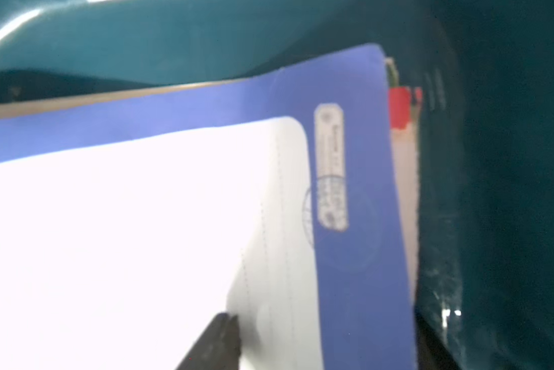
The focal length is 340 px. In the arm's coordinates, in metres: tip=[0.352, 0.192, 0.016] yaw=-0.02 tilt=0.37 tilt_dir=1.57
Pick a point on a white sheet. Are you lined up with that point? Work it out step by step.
White sheet: at (85, 247)
Spot straight below the gripper: (321, 328)
Error right in the image: about -0.058 m
Error up in the image: about 0.026 m
Image right, in the arm's axes = (cos(yaw), sin(yaw)) = (cos(-0.02), sin(-0.02)) = (1.000, -0.020)
Image up, in the arm's axes = (-sin(yaw), cos(yaw)) = (0.020, 1.000)
Move = error right * image right + error up * image up = -0.058 * (1.000, -0.020) + 0.026 * (0.020, 1.000) = (-0.057, 0.027) m
Goal = tip + move = (0.352, 0.192) + (-0.057, 0.027) = (0.295, 0.219) m
Length of the move = sqrt((-0.057)^2 + 0.027^2) = 0.063 m
Lined up (within 0.02 m)? 0.063 >= 0.02, so no
